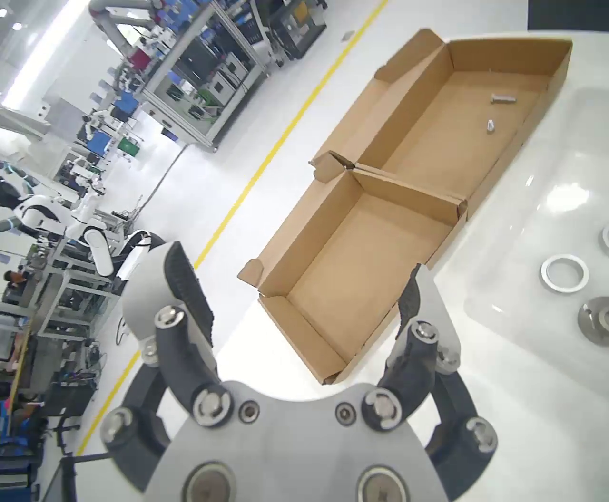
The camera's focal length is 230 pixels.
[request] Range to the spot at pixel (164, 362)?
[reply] 0.068 m
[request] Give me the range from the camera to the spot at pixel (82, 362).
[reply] 2.877 m
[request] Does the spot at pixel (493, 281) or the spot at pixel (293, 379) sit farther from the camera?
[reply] the spot at pixel (293, 379)
